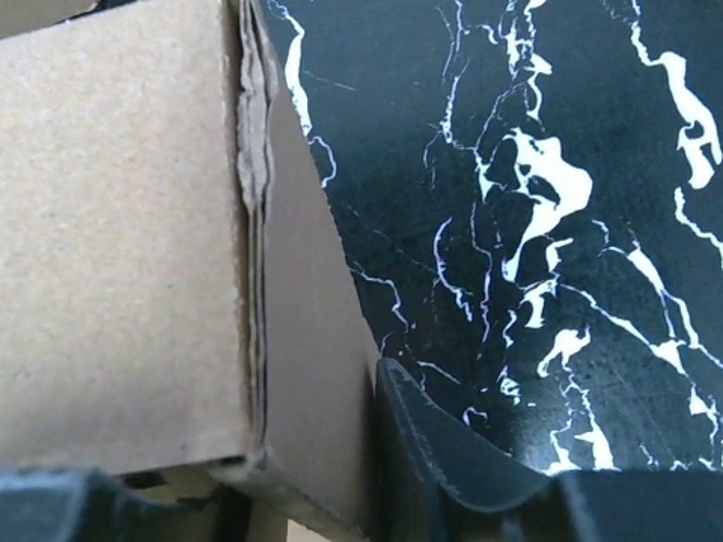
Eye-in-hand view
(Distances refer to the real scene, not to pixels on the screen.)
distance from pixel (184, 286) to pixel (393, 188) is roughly 0.177 metres
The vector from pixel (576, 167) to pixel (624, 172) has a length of 0.017 metres.
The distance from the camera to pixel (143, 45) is 0.081 metres.
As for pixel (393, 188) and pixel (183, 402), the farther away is pixel (393, 188).
